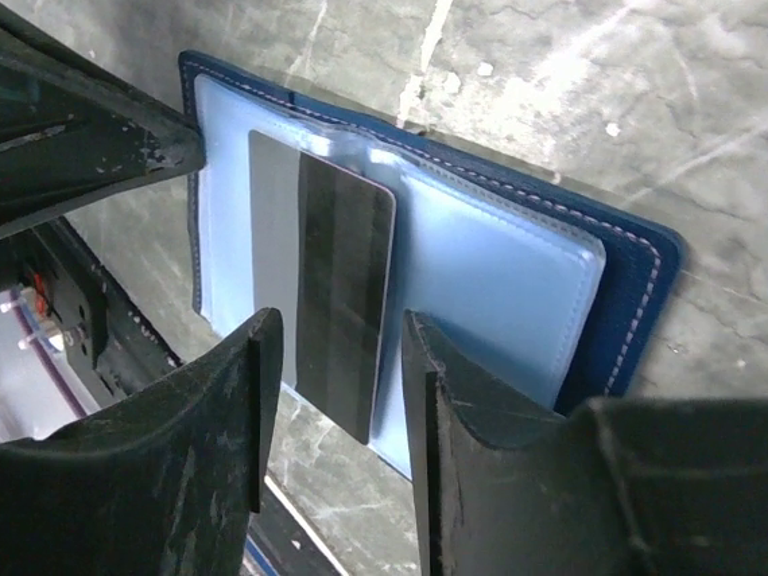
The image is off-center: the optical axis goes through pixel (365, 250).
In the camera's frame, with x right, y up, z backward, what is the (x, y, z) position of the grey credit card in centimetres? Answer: -1.1, 1.0, -15.9
